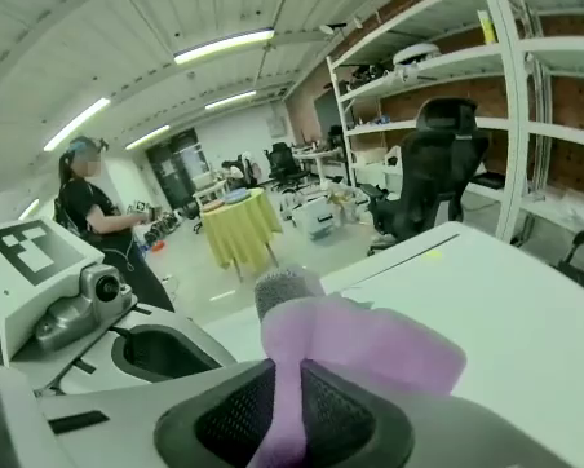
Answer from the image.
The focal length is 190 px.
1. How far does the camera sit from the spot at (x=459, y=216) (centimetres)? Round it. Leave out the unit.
101
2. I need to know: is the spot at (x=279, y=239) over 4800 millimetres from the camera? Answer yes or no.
no
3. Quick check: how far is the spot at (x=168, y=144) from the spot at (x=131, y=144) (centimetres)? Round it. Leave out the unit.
129
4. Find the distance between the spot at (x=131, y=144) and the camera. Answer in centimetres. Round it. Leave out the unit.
400
